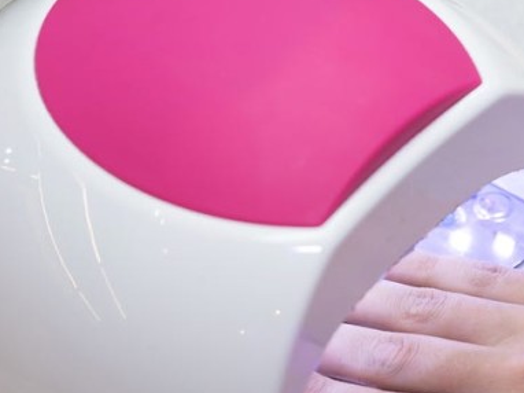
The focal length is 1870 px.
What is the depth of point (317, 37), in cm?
57.4
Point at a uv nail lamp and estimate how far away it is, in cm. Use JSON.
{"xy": [200, 217], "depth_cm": 53.6}
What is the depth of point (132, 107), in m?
0.553
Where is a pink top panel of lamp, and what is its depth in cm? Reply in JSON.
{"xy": [246, 76], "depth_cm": 56.1}
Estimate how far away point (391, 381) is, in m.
0.585
